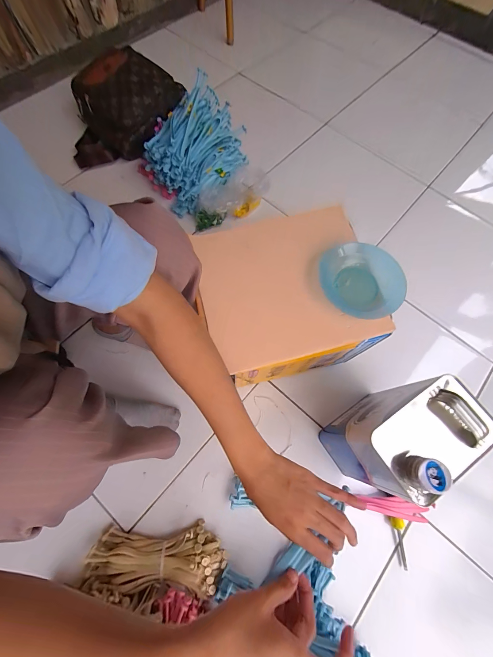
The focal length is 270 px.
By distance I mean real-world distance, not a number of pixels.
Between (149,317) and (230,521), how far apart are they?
0.452 meters

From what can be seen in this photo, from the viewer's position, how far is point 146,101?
27.29 inches

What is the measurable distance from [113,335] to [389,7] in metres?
1.587

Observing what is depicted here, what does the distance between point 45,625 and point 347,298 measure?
472 mm

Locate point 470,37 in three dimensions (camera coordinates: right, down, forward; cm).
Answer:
(85.2, -110.8, 104.0)

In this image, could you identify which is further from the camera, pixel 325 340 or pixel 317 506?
pixel 325 340

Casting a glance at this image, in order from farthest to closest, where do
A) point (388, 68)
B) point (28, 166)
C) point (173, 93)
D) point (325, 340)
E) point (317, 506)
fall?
point (388, 68) > point (173, 93) > point (325, 340) > point (317, 506) > point (28, 166)

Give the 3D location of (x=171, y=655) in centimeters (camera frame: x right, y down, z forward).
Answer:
(-5.6, 24.5, 20.4)

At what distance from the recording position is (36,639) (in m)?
0.209

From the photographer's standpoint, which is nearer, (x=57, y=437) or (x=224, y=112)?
(x=57, y=437)

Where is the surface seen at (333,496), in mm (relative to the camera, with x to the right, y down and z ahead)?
(100, 192, 313)

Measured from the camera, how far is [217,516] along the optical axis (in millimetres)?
518

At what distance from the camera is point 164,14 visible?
3.059 feet

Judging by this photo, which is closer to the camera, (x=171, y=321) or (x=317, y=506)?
(x=171, y=321)

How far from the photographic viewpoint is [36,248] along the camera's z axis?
18.4 centimetres

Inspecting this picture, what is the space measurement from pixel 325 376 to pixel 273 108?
0.925 m

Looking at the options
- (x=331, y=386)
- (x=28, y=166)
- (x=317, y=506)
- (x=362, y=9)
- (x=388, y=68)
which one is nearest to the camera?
(x=28, y=166)

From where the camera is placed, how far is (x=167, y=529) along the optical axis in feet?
1.666

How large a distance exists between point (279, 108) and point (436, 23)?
71.9cm

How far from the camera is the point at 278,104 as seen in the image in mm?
921

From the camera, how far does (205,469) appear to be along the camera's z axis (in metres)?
0.548

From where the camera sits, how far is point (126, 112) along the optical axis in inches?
27.99

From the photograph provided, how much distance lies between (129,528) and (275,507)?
365 millimetres
